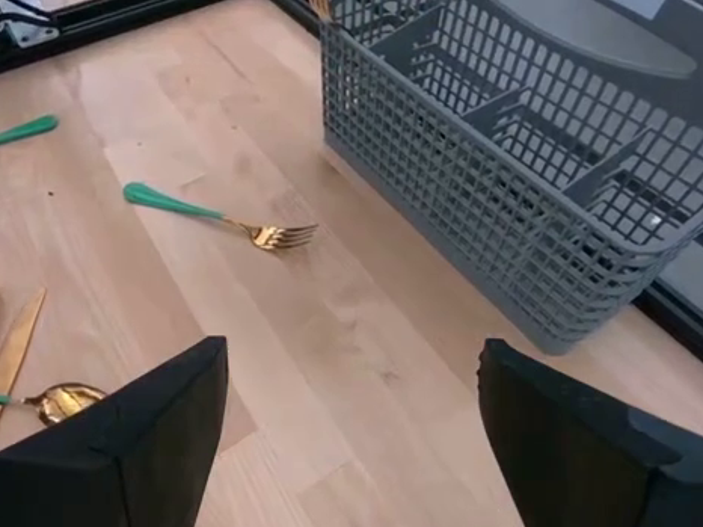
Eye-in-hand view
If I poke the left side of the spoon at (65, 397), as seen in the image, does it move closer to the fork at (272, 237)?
Yes

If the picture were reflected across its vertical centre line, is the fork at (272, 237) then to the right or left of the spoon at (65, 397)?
Left

